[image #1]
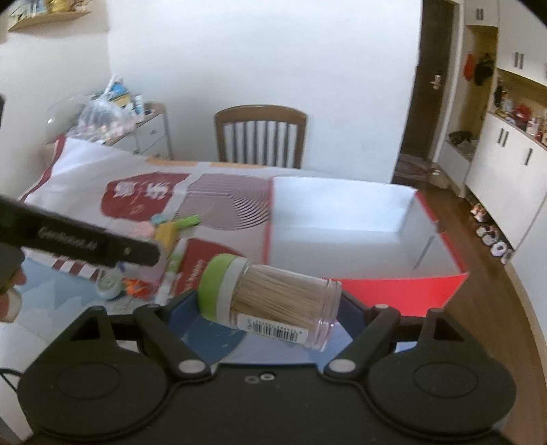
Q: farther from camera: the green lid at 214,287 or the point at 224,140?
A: Probably the point at 224,140.
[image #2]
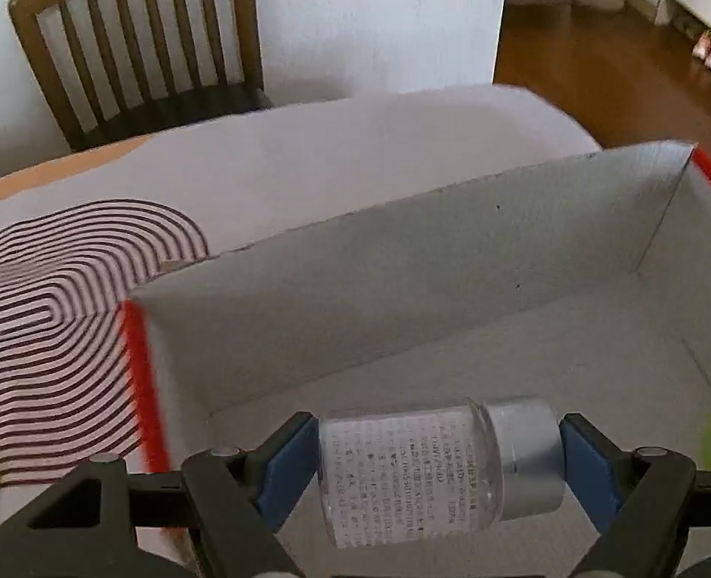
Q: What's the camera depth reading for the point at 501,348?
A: That's 29.9 centimeters.
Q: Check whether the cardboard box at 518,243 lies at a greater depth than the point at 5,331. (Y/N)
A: N.
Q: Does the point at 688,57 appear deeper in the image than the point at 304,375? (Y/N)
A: Y.
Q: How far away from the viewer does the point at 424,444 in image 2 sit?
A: Somewhere near 13.6 centimeters.
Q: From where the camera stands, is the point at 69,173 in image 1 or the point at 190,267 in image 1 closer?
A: The point at 190,267 in image 1 is in front.
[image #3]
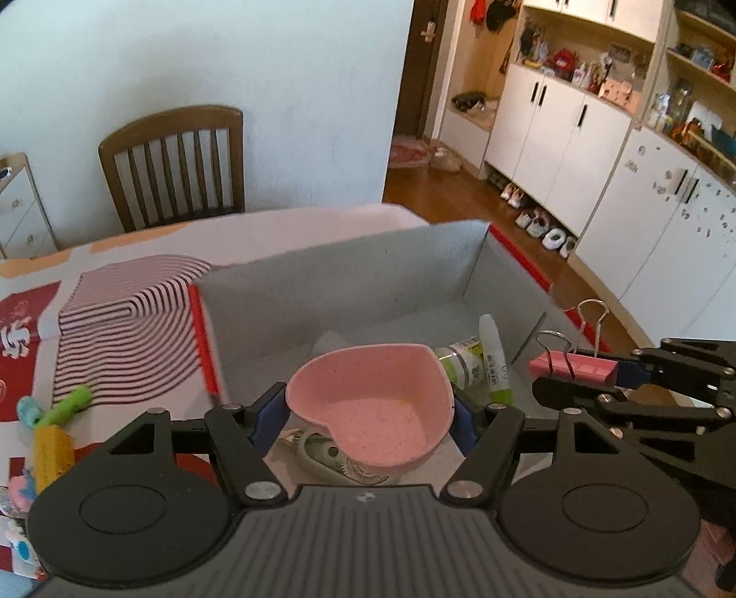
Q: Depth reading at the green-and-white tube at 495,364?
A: 27.1 centimeters.
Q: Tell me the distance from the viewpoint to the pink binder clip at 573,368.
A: Estimated at 15.7 centimeters.
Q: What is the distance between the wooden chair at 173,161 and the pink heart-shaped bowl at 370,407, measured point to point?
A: 109.2 centimeters or so.
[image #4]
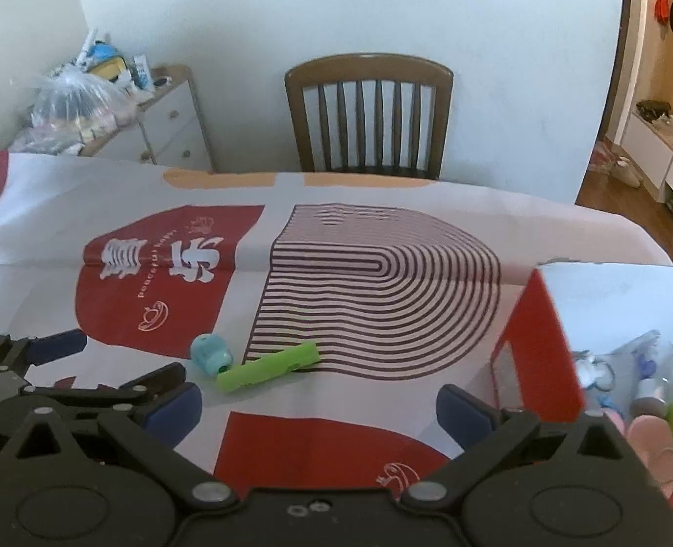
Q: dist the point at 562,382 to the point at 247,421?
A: 21.4 centimeters or so.
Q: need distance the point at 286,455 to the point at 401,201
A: I'd say 30.8 centimeters.
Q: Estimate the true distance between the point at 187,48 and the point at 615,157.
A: Best guess: 270.8 centimeters.
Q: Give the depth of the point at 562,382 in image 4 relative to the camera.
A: The camera is 15.6 centimeters from the point at 562,382 in image 4.
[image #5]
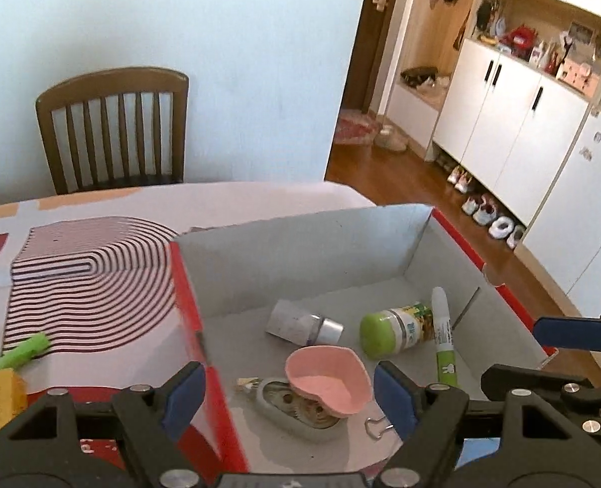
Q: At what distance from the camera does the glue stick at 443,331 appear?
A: The camera is 34.0 centimeters from the glue stick at 443,331.
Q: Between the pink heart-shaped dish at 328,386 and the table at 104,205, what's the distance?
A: Around 39.2 centimeters, point to point.
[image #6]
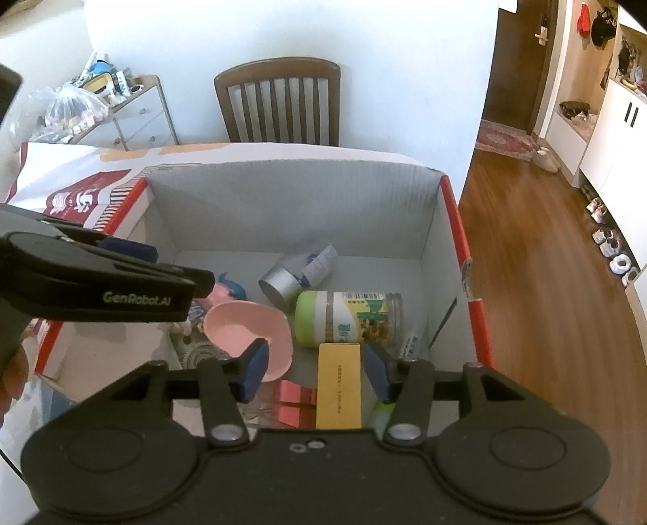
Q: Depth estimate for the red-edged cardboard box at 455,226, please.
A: Somewhere near 18.7 centimeters.
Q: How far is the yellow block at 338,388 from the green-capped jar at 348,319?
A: Best guess: 5.1 centimeters.
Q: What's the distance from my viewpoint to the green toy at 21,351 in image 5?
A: I'd say 27.4 centimeters.
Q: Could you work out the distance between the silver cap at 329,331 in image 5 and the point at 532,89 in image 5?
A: 203.1 centimeters
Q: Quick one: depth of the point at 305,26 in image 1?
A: Estimated at 87.9 centimeters.
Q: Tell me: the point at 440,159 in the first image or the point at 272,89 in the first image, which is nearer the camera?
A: I'd say the point at 272,89 in the first image.
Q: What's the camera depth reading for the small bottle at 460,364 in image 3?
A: Depth: 28.0 centimeters.
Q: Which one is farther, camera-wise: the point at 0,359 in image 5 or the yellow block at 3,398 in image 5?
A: The point at 0,359 in image 5 is farther.
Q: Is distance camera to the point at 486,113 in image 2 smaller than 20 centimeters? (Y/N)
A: N.
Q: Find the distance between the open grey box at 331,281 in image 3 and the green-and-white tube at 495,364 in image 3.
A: Around 15.5 centimeters.
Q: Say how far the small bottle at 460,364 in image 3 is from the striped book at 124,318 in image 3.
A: 34.8 centimeters
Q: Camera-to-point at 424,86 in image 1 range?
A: 210.3 centimeters or so.
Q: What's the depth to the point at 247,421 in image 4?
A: It's about 25.0 centimeters away.
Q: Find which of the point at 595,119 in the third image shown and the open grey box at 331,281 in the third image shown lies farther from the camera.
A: I think the point at 595,119 in the third image shown.
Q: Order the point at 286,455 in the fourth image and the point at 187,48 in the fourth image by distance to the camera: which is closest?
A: The point at 286,455 in the fourth image is nearer.
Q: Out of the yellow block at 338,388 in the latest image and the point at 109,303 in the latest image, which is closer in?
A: That would be the point at 109,303 in the latest image.
